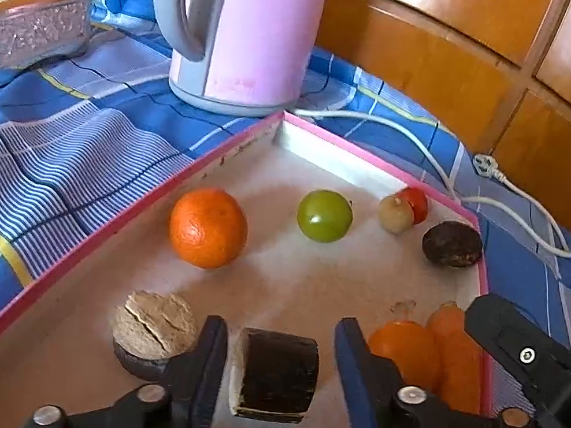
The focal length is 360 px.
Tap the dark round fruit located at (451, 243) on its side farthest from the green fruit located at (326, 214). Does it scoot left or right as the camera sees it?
left
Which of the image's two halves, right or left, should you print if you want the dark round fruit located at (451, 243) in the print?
right
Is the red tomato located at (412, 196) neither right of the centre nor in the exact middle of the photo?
no
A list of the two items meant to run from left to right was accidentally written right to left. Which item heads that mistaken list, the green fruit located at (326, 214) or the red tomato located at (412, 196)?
the red tomato
